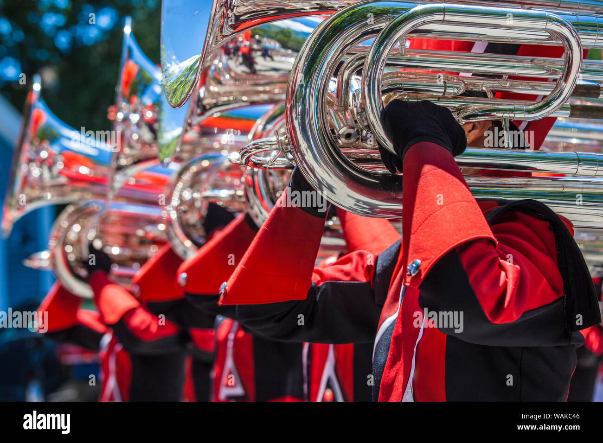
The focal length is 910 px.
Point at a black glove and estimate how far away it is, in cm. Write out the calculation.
Location: (418, 129)
Edges: (385, 131), (461, 127)
Span in pixels = √((461 - 385)² + (131 - 127)²) = 76 px
Physical span ≈ 10.1 cm
Depth = focal length × physical span / span in pixels = 910 × 10.1 / 76 = 120.9 cm
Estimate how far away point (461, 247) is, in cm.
108.9
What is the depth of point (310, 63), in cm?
121.4
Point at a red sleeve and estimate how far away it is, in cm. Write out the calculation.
Location: (478, 247)
Edges: (404, 174), (547, 303)
Span in pixels = √((547 - 404)² + (303 - 174)²) = 193 px
Physical span ≈ 23.4 cm
Depth = focal length × physical span / span in pixels = 910 × 23.4 / 193 = 110.3 cm
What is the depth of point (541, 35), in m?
1.235
